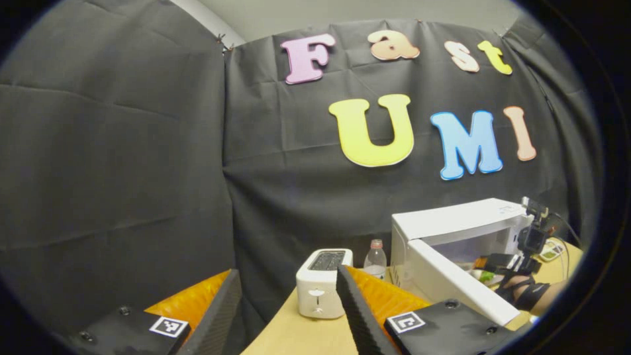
- What's the distance from my viewpoint to the microwave at (457, 230)?
- 43.6cm
- What's the camera depth reading for the point at (443, 57)?
- 81.1cm
- Depth reading at the point at (447, 174)?
- 79.4cm
- Tell me how far into the scene the point at (325, 146) sits, measured from the camera.
- 86.6cm
- Looking at this photo, is the point at (253, 231) or the point at (271, 32) farther from where the picture was taken?
- the point at (271, 32)
- I'd like the distance from the camera to the point at (316, 84).
- 92.9cm
- From where this photo was taken, how far away is the point at (332, 267)?
- 54.3cm
- What's the 3D distance the microwave at (457, 230) to the point at (447, 174)?
- 44.7cm
